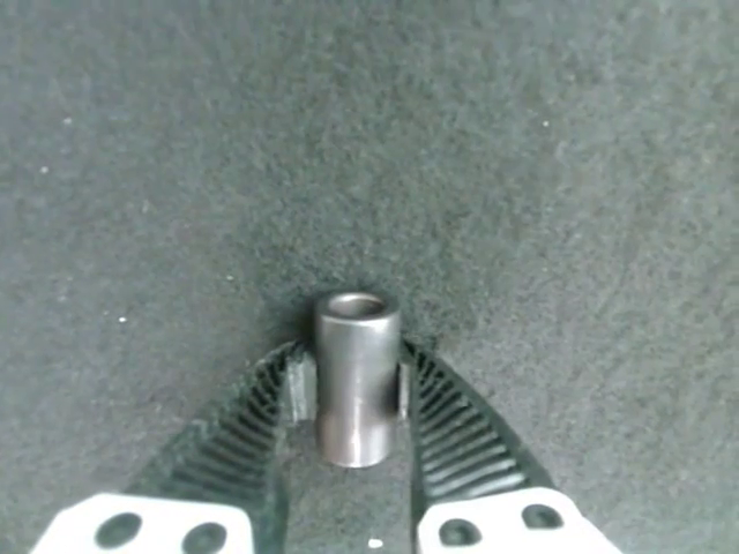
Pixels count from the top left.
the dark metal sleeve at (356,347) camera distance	11.1 centimetres
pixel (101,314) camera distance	12.8 centimetres
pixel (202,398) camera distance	13.6 centimetres
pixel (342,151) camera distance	11.8 centimetres
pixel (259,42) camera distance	11.1 centimetres
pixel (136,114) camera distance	11.4 centimetres
